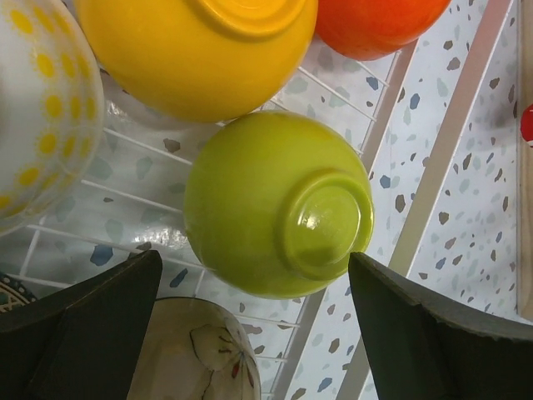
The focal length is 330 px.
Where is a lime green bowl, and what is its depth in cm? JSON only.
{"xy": [278, 210], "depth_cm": 14.2}
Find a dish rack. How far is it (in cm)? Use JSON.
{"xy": [121, 212], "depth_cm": 20.4}
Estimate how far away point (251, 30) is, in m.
0.116
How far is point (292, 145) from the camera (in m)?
0.153
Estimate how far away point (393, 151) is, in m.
0.307
